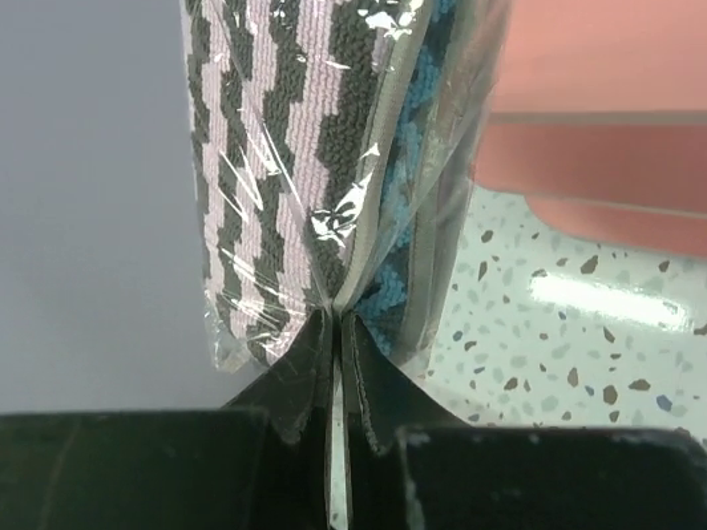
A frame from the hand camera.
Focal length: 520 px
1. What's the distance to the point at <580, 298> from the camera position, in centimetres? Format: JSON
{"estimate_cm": 58.3}
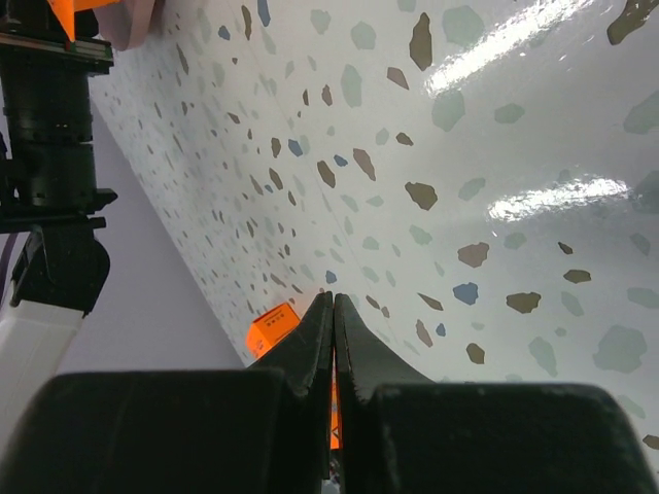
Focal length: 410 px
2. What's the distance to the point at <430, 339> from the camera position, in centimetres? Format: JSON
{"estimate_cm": 25.7}
